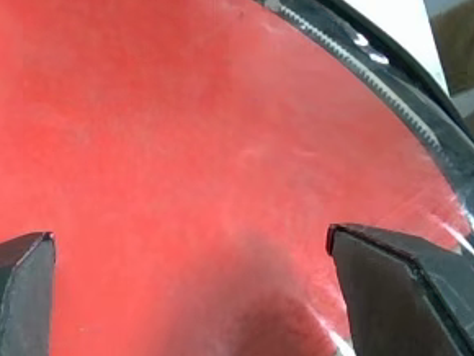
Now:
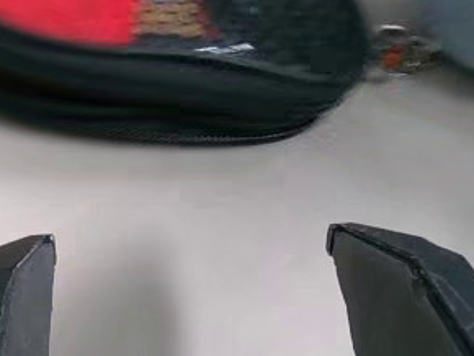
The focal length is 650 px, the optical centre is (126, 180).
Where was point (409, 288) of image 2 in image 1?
on the gripper
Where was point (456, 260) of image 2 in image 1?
on the gripper
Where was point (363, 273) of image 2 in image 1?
on the gripper
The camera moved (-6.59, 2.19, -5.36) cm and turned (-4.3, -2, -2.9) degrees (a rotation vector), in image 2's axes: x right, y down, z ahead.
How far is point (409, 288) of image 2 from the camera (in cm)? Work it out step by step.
Same point in image 1: it moves with the camera, so can't triangulate
Depth by eye ≈ 7.8 cm
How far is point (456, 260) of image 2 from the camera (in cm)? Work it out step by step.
Same point in image 1: it moves with the camera, so can't triangulate
Depth by eye ≈ 8.0 cm
